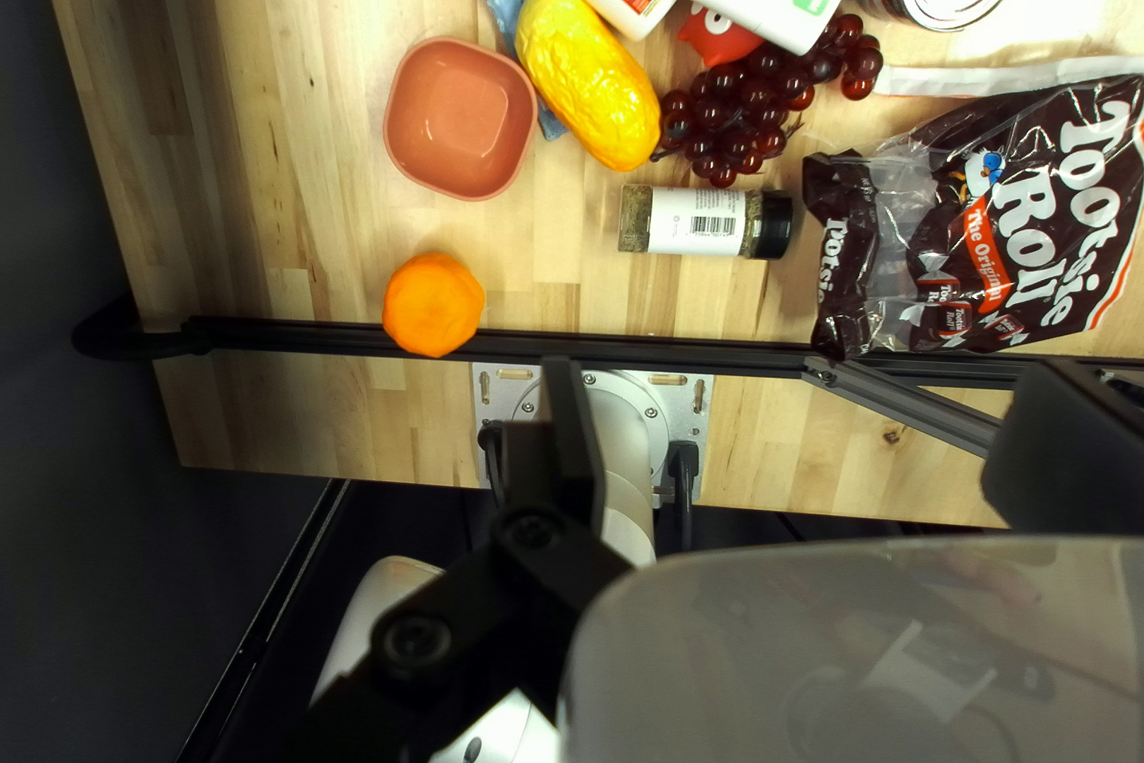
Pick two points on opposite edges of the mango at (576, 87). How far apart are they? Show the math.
Real span: about 5.4 cm
Edges: (550, 109), (624, 48)
Span in pixels = sqrt((624 - 550)^2 + (109 - 48)^2) = 96 px
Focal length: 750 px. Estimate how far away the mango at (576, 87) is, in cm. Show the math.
Distance from the camera = focal length * real span / span in pixels = 750 * 5.4 / 96 = 42.2 cm
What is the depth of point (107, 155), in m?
0.565
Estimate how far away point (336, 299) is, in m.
0.594
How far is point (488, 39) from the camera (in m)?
0.482
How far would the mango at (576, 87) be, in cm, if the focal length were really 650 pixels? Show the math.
Distance from the camera = focal length * real span / span in pixels = 650 * 5.4 / 96 = 36.6 cm
